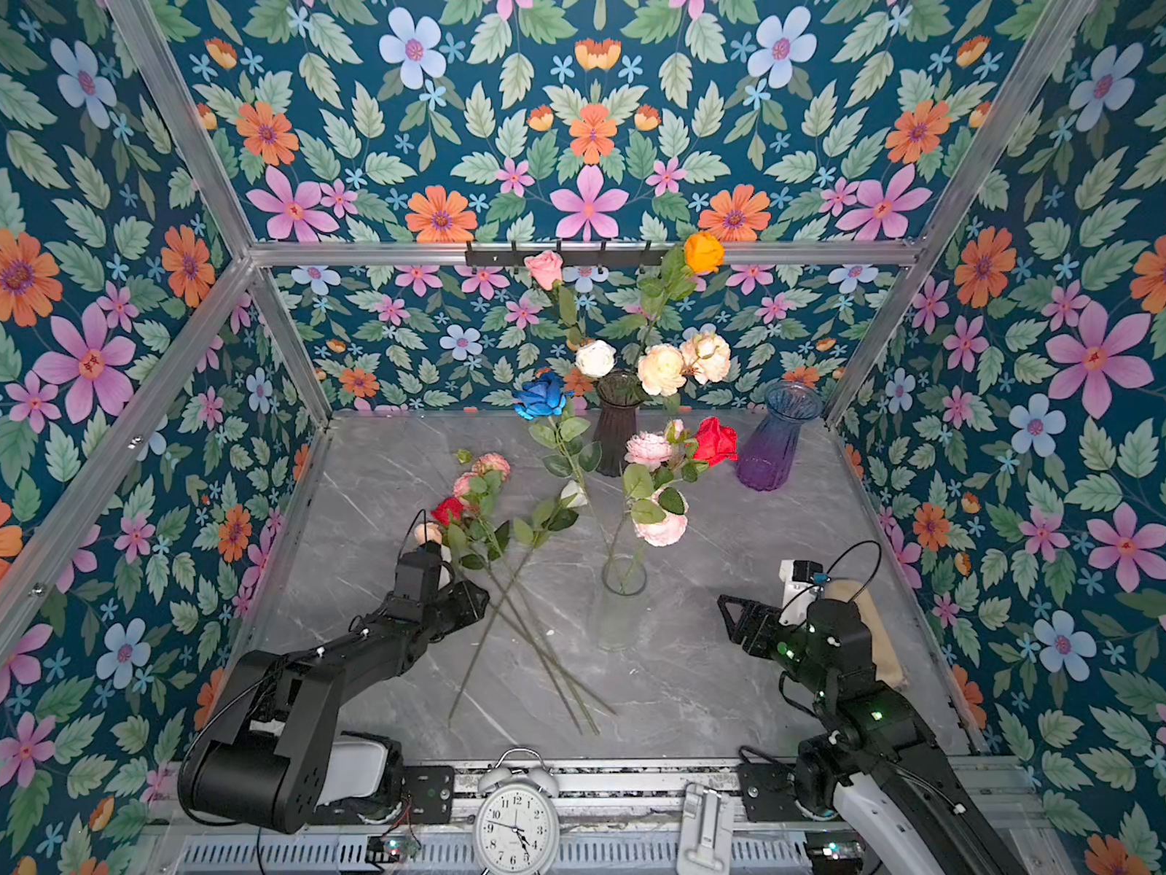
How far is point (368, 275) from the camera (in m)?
0.995
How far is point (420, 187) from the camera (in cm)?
87.1
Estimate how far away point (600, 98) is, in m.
0.767
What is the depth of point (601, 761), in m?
0.781
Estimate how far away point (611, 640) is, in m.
0.886
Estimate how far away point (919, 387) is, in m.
0.988
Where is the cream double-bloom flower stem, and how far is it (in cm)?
(664, 368), 77.6 cm
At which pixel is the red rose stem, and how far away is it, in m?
(715, 442), 0.595 m
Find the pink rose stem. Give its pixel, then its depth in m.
(545, 267), 0.845 m
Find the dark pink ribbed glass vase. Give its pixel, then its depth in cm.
(616, 394), 93.0 cm
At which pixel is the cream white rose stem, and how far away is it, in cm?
(562, 510), 102.7 cm
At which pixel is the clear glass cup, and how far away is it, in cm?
(624, 580), 78.9 cm
